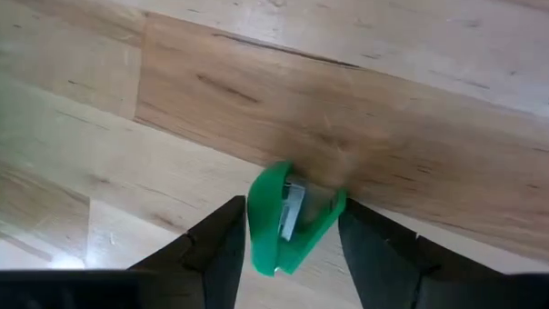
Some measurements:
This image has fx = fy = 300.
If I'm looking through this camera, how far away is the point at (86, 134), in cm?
11.5 cm
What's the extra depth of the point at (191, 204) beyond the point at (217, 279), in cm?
4.3 cm
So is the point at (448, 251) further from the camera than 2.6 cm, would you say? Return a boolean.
True
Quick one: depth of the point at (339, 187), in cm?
9.4 cm
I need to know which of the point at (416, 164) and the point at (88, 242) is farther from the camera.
The point at (88, 242)
